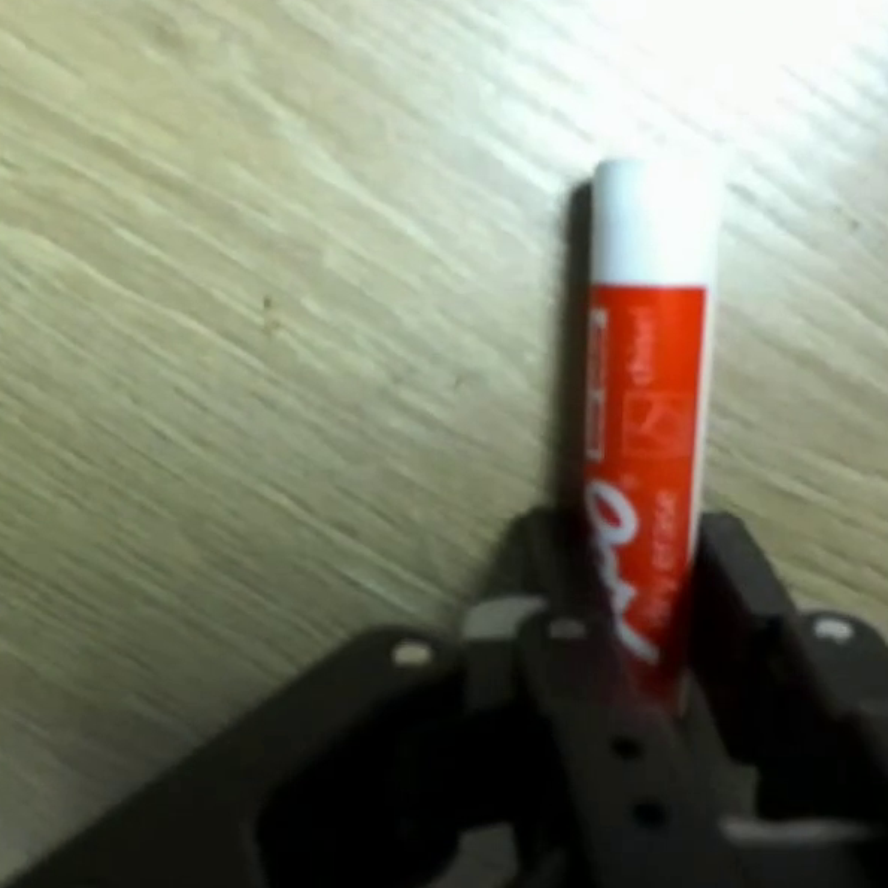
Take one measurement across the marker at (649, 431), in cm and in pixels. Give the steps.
Actual size ≈ 1.6 cm
Opposite edges: (586, 429), (703, 433)
Apparent size = √((703 - 586)² + (433 - 429)²) = 117 px
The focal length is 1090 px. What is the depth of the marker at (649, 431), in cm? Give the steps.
Distance = focal length × actual size / apparent size = 1090 × 1.6 / 117 = 14.9 cm
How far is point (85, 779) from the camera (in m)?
0.195
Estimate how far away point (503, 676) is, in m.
0.126
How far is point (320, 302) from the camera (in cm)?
17.7
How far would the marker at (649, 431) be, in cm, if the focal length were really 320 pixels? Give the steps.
Distance = focal length × actual size / apparent size = 320 × 1.6 / 117 = 4.4 cm
